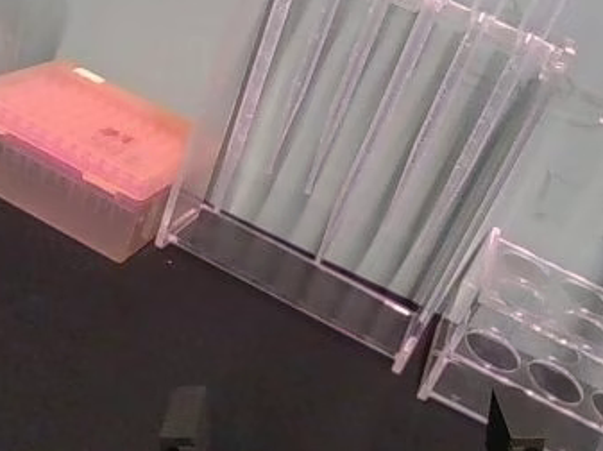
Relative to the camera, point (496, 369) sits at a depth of 364 mm.
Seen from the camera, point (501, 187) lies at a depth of 350 mm.
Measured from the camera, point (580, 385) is 377 mm away.
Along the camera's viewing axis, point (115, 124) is 395 mm out.
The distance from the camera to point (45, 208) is 381 mm.
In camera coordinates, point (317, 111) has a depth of 408 mm.
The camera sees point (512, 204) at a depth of 400 mm.
